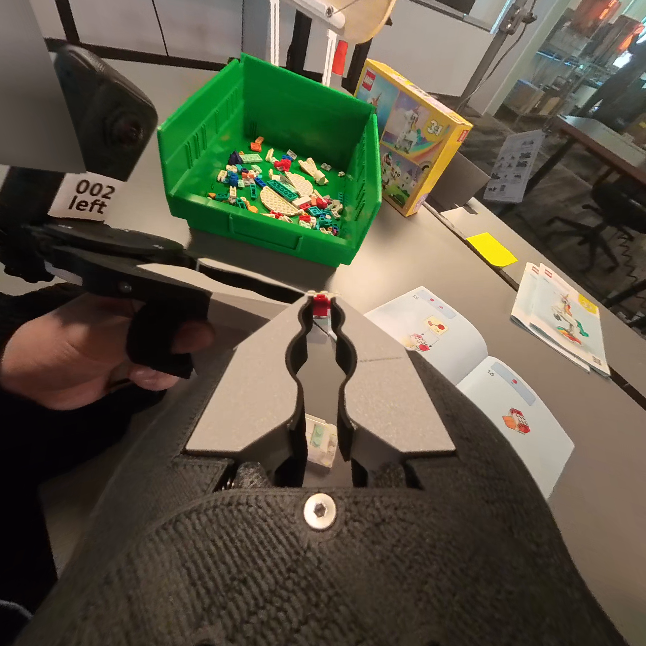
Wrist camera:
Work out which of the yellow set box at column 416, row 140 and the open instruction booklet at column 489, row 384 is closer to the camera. open instruction booklet
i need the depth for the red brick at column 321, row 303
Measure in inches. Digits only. 5.6
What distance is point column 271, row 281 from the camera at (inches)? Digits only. 7.3
